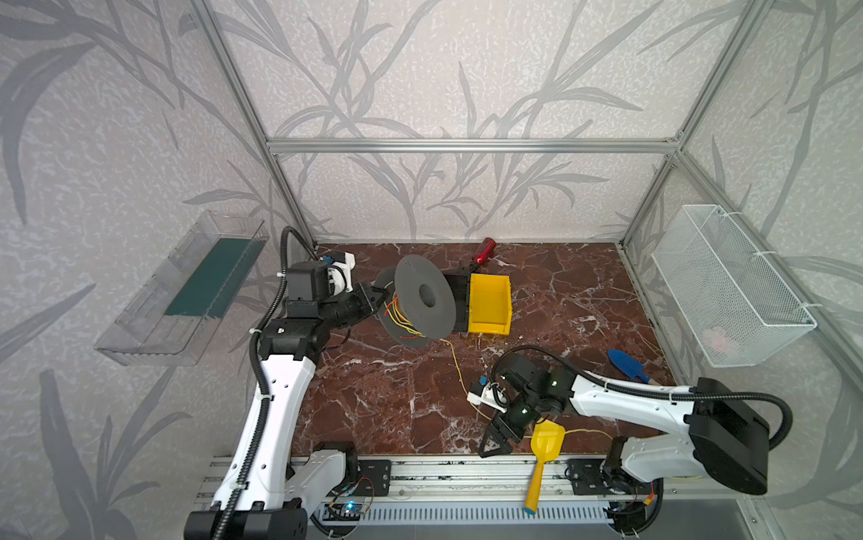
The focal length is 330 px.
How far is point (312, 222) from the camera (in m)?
1.207
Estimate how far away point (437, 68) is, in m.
0.832
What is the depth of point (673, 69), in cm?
83.4
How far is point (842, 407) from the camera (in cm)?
58.8
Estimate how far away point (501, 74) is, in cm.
84.5
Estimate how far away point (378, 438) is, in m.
0.813
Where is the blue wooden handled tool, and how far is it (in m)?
(630, 366), 0.924 m
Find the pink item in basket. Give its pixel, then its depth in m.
(716, 336), 0.744 m
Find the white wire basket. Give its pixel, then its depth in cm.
(744, 304), 63.1 cm
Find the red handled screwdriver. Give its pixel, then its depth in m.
(487, 248), 1.167 m
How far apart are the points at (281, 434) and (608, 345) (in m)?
0.873
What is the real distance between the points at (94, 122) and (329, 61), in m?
0.480
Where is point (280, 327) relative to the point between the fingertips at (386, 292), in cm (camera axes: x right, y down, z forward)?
-10.8, 3.5, -23.8
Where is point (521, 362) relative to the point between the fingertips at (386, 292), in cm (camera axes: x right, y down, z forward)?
28.1, 13.3, -6.8
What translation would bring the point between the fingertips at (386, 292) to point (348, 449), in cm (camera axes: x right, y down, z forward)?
-6.3, 30.8, -6.7
